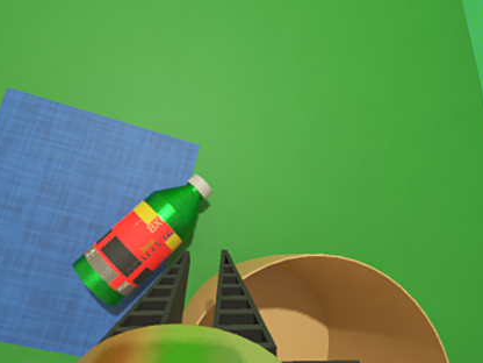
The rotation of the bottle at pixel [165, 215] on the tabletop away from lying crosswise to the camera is 45 degrees.
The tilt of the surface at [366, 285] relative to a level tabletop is 87 degrees.
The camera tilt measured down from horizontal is 74 degrees.
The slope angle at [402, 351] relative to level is 87 degrees.
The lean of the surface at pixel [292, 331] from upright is 90 degrees.
